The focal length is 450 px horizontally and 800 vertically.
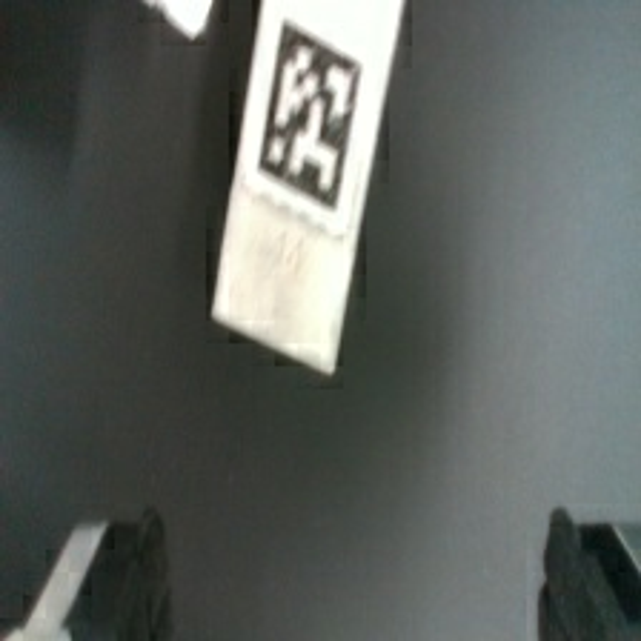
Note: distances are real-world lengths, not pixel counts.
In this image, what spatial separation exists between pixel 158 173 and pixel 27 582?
0.275 ft

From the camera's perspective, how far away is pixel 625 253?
0.460 feet

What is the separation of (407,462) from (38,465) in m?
0.11

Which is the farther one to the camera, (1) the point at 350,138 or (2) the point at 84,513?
(2) the point at 84,513

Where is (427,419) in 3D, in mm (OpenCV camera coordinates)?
(32, 18, 142)

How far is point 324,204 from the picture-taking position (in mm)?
107

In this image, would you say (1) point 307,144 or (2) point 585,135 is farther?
(2) point 585,135

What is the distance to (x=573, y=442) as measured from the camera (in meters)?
0.14

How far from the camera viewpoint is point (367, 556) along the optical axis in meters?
0.14

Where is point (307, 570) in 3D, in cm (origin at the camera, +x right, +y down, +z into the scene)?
(-0.6, 4.6, 14.4)

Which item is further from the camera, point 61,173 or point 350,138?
point 61,173

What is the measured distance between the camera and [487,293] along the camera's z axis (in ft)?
0.46

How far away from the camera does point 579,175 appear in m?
0.14

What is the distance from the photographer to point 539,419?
0.469 feet

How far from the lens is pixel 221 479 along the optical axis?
0.464 feet

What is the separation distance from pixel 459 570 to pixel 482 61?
8.9 centimetres

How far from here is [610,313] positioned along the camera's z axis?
141mm

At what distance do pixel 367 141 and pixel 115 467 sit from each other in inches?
3.77

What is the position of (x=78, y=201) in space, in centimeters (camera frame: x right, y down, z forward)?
(-7.3, -1.9, 13.5)

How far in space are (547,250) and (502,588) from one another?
6.2 centimetres

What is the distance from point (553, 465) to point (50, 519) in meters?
0.16
